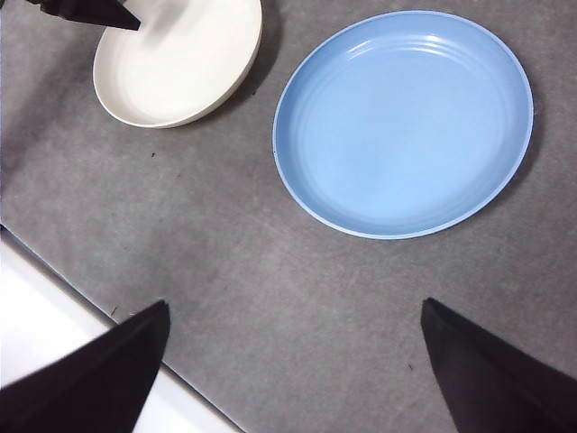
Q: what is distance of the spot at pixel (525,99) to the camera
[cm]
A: approximately 29.8 cm
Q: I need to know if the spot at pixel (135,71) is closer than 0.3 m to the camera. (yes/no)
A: no
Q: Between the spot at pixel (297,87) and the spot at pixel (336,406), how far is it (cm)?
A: approximately 26.5 cm
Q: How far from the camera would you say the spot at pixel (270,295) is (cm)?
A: approximately 33.6 cm
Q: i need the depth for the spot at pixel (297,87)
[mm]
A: approximately 365 mm
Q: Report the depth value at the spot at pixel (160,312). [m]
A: approximately 0.114 m
